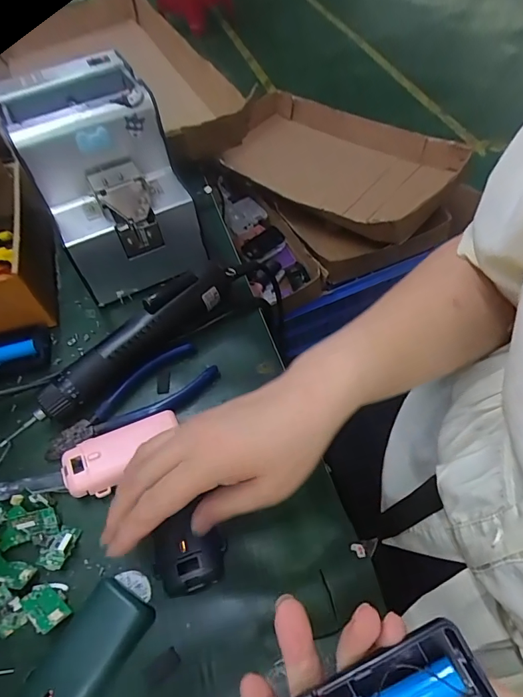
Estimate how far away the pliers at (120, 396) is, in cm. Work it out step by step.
Edges: (46, 453), (196, 352)
Real size parallel to the image plane ≈ 15.3 cm
Size in pixels = √((196 − 46)² + (453 − 352)²) = 181 px
Focal length ≈ 430 px
Depth = focal length × real size ÷ size in pixels = 430 × 15.3 ÷ 181 = 36.3 cm
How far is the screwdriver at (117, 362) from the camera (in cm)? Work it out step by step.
Edges: (0, 444), (230, 267)
Real size parallel to the image plane ≈ 25.3 cm
Size in pixels = √((230 − 0)² + (444 − 267)²) = 290 px
Depth = focal length × real size ÷ size in pixels = 430 × 25.3 ÷ 290 = 37.5 cm
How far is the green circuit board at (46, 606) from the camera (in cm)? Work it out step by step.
Edges: (32, 587), (60, 623)
Real size parallel to the image plane ≈ 3.1 cm
Size in pixels = √((60 − 32)² + (623 − 587)²) = 46 px
Depth = focal length × real size ÷ size in pixels = 430 × 3.1 ÷ 46 = 29.0 cm
